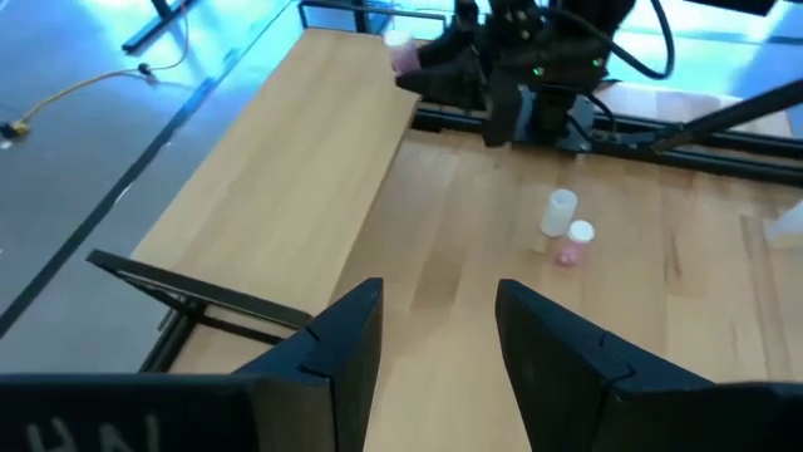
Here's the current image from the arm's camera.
- camera-to-pink bottle at (581, 230) distance: 45.3 cm
- the pink bottle at (581, 230) left-right relation to gripper: right
